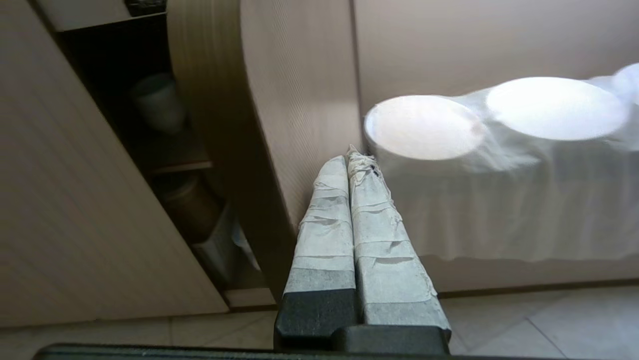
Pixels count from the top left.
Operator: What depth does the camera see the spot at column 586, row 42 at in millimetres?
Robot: 791mm
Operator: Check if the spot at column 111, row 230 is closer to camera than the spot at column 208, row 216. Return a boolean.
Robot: true
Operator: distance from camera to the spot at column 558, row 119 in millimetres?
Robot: 645mm
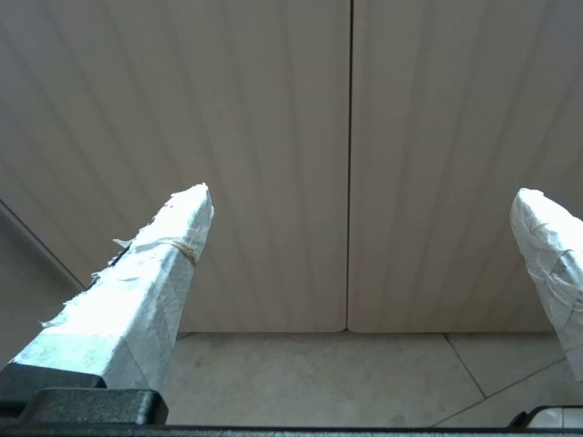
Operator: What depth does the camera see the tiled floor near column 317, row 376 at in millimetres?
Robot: 754mm
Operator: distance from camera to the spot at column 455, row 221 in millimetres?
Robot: 487mm
